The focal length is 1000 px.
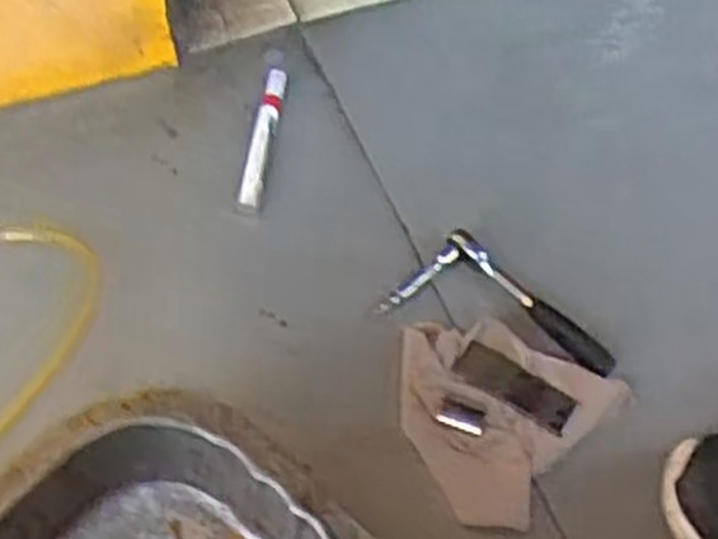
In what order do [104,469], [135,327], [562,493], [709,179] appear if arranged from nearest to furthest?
[104,469]
[562,493]
[135,327]
[709,179]

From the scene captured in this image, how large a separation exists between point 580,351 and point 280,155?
0.917 ft

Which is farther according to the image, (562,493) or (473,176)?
(473,176)

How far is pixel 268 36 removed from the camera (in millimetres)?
881

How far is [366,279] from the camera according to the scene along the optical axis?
0.701 metres

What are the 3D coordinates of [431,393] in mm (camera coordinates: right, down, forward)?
(46, 78, 632)

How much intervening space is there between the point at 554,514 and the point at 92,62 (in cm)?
51.5

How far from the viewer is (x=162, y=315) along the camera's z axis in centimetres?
67.7

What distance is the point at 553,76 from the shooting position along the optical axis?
0.805m

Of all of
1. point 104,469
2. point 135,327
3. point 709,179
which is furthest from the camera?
point 709,179

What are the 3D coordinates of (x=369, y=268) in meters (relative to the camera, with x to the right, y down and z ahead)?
(0.007, 0.000, 0.712)

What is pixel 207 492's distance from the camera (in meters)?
0.528

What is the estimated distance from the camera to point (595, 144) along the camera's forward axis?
0.782 metres

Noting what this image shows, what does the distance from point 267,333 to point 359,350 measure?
67 mm

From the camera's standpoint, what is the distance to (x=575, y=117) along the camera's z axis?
789 millimetres

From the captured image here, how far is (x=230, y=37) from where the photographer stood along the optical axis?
0.911 m

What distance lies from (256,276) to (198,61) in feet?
0.835

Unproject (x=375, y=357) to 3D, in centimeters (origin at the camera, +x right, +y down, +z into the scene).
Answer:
(1.1, 5.7, 65.0)

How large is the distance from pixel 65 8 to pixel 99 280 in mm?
241

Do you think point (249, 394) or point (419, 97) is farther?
point (419, 97)

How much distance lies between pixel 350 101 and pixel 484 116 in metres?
0.110

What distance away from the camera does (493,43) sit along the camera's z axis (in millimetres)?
821

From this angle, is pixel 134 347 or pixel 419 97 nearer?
pixel 134 347
